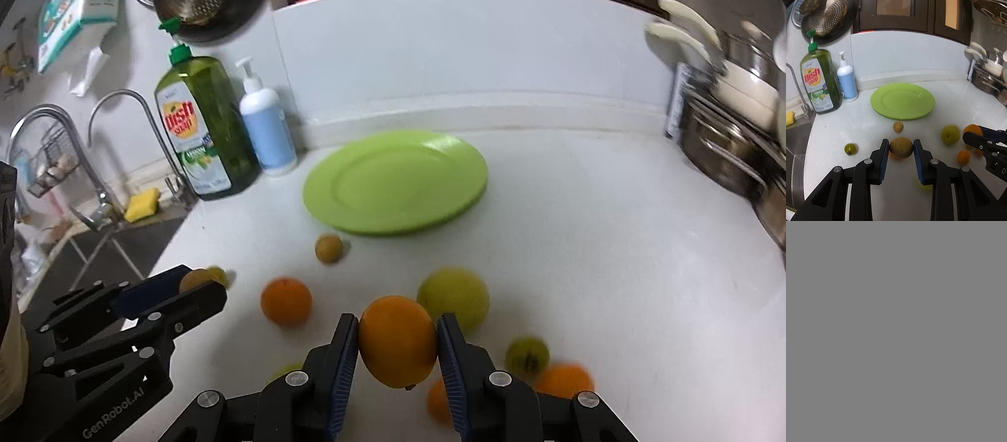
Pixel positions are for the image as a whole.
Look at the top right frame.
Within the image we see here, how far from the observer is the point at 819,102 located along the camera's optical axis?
0.281m

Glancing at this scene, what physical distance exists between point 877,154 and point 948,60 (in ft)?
1.997

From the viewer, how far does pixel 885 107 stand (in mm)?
326

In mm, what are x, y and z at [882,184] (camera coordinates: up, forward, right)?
(-138, 159, -29)

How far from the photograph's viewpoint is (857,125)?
0.281 m

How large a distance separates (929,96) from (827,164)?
1.250 feet

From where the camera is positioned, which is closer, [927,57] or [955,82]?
[927,57]

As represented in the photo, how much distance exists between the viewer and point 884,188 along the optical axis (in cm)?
15.2

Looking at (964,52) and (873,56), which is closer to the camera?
(873,56)

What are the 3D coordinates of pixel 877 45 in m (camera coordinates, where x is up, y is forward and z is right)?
(0.260, 0.357, -0.077)

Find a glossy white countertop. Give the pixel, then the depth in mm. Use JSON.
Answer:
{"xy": [961, 105], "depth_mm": 360}

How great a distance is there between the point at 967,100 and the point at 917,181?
0.407m

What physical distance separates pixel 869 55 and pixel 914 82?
0.824ft

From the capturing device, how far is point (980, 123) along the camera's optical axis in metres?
0.278

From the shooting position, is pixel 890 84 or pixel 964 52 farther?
pixel 964 52

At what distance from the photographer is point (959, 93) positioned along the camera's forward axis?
0.437 m

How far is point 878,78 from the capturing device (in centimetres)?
43.6

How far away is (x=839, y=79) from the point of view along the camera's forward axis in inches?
12.02

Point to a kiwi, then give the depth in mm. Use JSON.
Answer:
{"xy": [901, 147], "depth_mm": 109}
